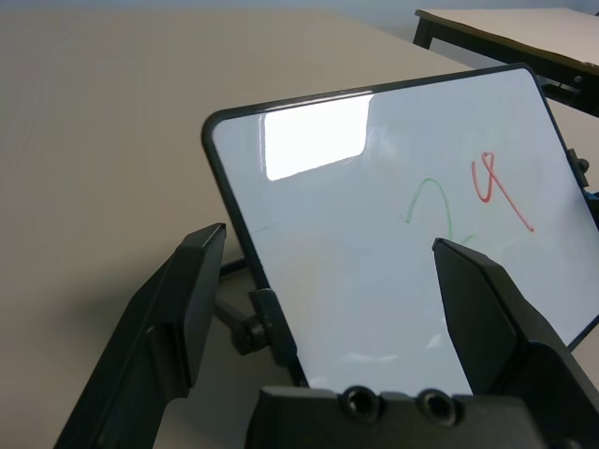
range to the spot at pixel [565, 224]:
19 cm
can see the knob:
yes
